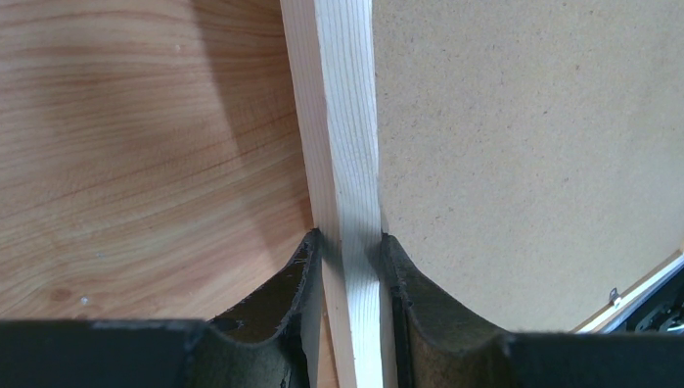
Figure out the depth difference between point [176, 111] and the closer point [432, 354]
7.4 cm
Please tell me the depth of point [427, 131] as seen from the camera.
17.3 cm
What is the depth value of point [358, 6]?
12.1 cm
